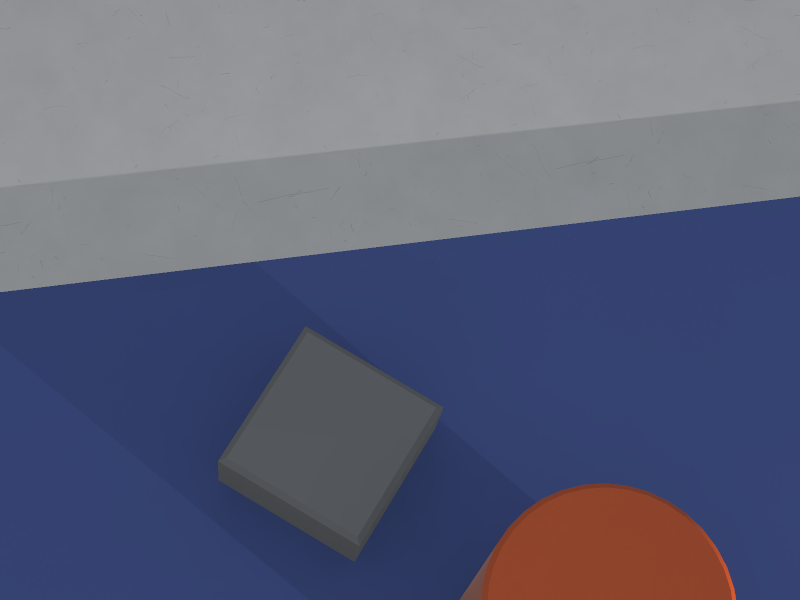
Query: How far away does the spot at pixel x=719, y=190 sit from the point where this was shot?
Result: 6.9 feet
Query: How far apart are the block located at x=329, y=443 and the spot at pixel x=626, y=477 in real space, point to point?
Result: 0.2 feet
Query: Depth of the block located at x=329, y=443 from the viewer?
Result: 1.2 feet
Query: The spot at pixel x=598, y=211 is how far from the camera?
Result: 6.8 feet
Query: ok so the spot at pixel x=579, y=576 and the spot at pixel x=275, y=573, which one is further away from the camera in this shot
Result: the spot at pixel x=275, y=573
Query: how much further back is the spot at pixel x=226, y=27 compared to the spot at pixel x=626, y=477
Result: 5.7 feet
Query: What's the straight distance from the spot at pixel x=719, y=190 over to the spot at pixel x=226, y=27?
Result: 2.0 feet
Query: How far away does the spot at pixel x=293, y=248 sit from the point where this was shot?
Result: 6.7 feet
